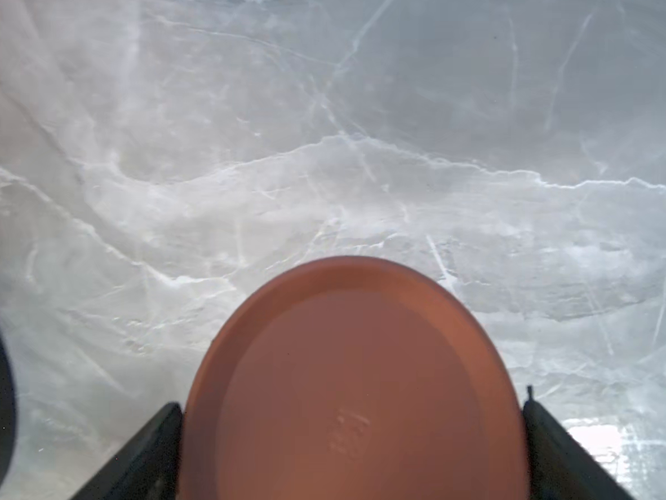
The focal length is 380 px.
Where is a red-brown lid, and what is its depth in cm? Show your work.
Pixel: (349, 345)
Edges: (187, 404), (518, 404)
Span in the image = 518 - 187 = 331 px
Real span: about 7.5 cm
Depth = focal length * real span / span in the image = 380 * 7.5 / 331 = 8.6 cm
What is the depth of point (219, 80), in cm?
21.2
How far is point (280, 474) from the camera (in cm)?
8.7
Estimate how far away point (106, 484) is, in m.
0.07
